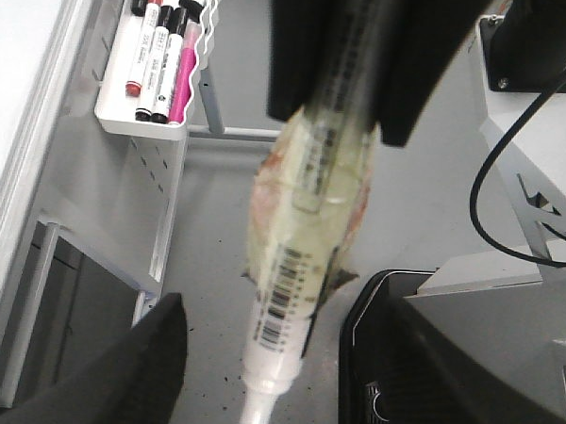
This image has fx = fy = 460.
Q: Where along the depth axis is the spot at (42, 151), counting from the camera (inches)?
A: It's roughly 10.8in from the lens.
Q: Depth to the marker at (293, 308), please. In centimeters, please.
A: About 9.8cm from the camera.
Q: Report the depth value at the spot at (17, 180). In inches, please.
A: The camera is 10.3in from the spot at (17, 180).
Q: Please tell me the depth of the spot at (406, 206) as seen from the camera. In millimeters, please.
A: It's about 1176mm away.
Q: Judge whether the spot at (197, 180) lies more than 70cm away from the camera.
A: yes
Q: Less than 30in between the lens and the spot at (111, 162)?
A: yes
